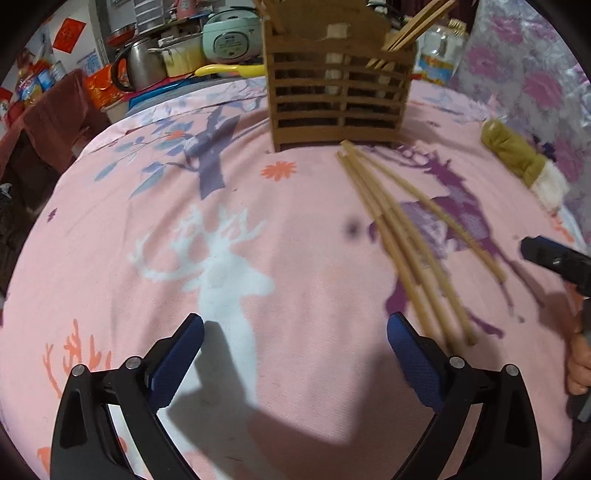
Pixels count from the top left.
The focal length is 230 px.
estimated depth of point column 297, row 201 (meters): 0.167
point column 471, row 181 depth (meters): 0.191
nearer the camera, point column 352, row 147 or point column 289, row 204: point column 289, row 204
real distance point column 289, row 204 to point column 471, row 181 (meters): 0.208
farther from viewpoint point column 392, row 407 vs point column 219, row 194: point column 219, row 194
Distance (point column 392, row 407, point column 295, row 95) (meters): 0.239
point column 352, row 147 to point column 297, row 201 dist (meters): 0.100
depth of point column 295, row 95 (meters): 0.168
